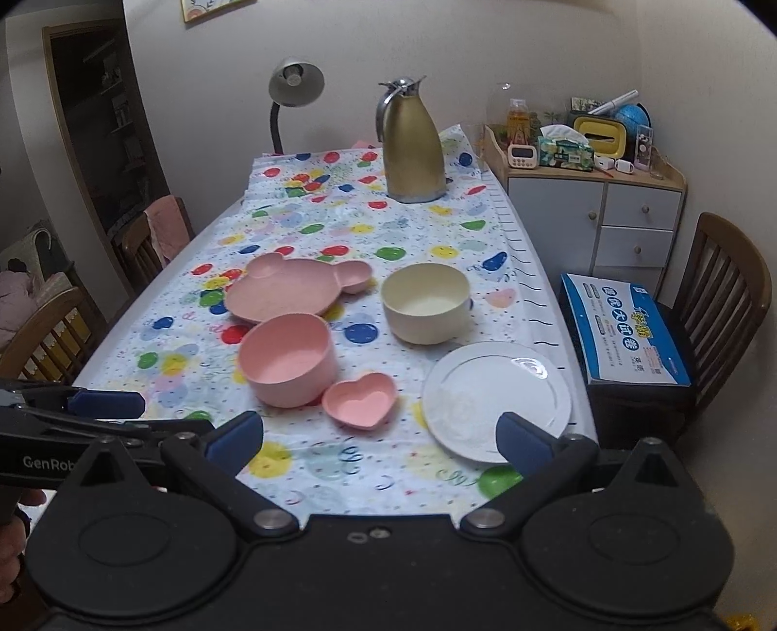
Question: If only a small patch of counter is free, is the gold jug the worse one to put there rather than the small heart-shaped pink dish at (360,404)?
[A] no [B] yes
Answer: [B]

Question: If held right in front of the wrist camera, which would block more of the view, the gold jug or the small heart-shaped pink dish at (360,404)?
[A] the gold jug [B] the small heart-shaped pink dish
Answer: [A]

